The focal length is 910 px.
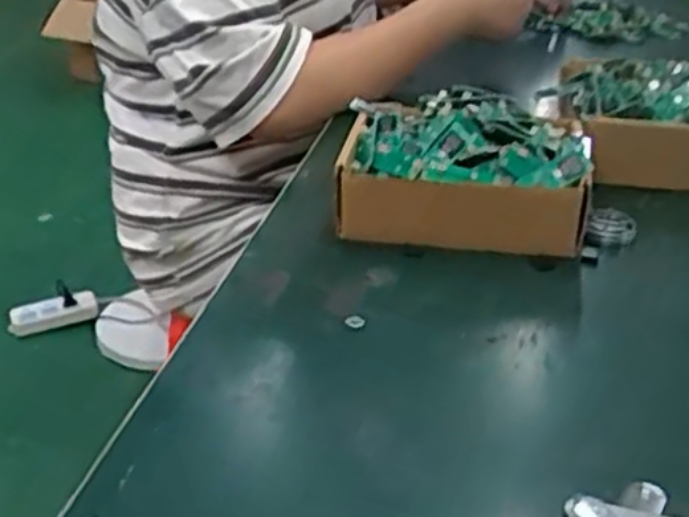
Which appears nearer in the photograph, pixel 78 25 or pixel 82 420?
pixel 82 420

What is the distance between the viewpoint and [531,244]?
591 mm

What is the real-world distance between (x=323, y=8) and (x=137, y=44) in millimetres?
190

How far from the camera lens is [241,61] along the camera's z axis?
0.777 meters

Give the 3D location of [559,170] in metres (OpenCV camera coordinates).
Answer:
(0.139, -0.057, 0.584)

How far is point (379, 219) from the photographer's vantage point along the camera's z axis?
0.608 meters

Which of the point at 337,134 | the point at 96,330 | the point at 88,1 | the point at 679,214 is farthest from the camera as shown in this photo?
the point at 88,1

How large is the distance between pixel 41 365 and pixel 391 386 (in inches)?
51.82

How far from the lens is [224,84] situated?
78.9 centimetres

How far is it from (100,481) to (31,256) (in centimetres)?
168.4

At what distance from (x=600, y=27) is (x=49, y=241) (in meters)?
1.406

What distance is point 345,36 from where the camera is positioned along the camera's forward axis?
2.804 feet

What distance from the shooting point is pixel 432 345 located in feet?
1.706

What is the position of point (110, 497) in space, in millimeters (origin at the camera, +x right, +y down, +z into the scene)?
(-104, 107, 407)

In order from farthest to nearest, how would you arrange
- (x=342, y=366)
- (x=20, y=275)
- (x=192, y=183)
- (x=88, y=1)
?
(x=88, y=1) → (x=20, y=275) → (x=192, y=183) → (x=342, y=366)

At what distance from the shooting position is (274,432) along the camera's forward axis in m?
0.459

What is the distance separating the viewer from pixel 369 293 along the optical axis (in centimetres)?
55.8

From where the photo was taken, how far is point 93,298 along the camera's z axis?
5.789ft

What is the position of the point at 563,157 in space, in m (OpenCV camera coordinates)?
(0.143, -0.066, 0.590)

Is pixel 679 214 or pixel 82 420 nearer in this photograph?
pixel 679 214

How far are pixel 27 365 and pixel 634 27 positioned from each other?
119.8 centimetres

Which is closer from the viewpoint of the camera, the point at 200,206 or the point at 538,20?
the point at 200,206

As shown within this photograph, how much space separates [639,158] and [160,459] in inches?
16.90
